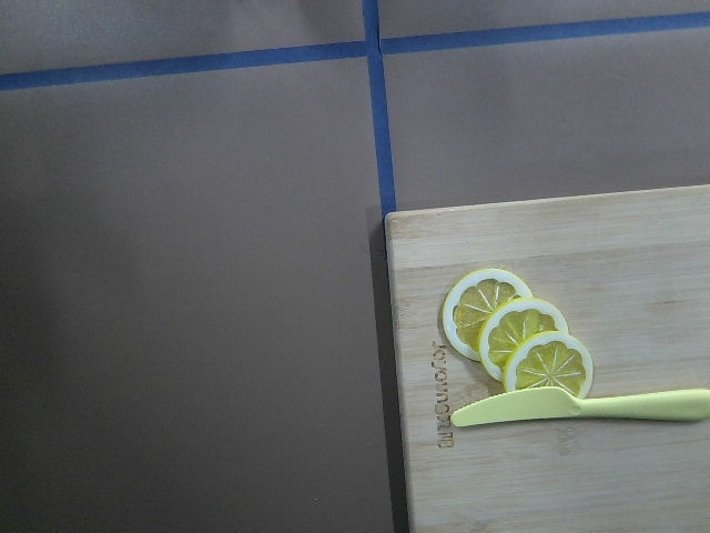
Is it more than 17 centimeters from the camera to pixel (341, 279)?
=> Yes
